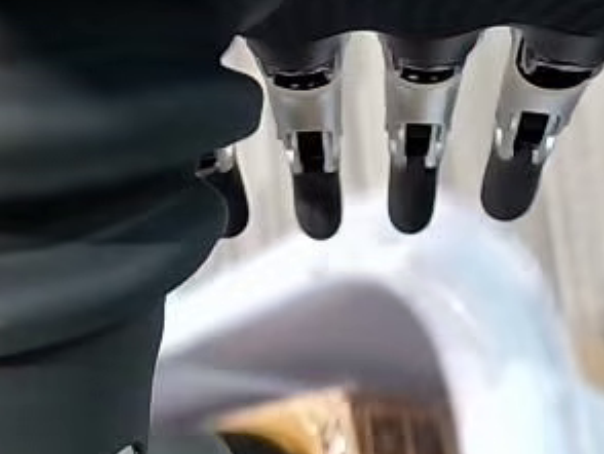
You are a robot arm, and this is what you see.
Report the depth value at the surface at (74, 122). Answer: Around 5.1 cm.
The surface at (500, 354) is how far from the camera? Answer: Roughly 16.1 cm.
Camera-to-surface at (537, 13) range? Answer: The camera is 8.6 cm from the surface at (537, 13).
